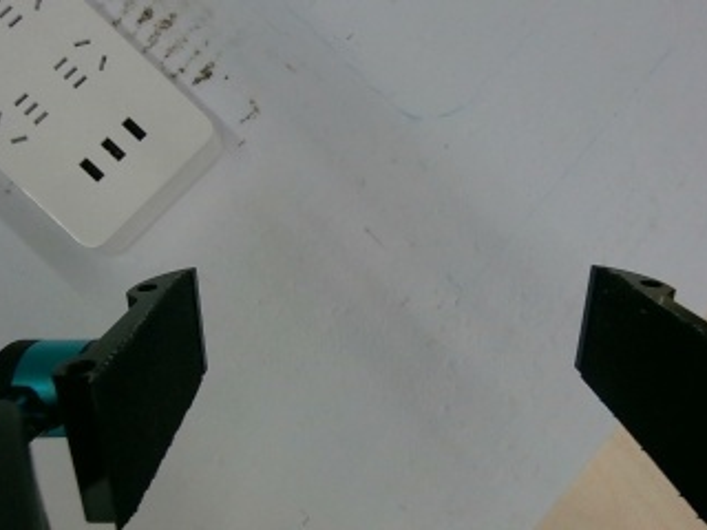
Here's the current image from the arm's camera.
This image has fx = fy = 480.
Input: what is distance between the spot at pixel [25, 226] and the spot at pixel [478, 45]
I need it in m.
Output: approx 0.271 m
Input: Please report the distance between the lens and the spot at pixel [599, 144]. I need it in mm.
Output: Around 290 mm.
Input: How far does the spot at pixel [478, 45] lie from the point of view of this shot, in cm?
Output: That's 28.4 cm.
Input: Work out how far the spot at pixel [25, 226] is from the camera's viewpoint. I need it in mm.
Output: Roughly 245 mm.
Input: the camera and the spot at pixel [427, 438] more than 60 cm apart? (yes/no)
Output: No.
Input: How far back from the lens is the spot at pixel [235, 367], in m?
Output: I'd say 0.254 m.
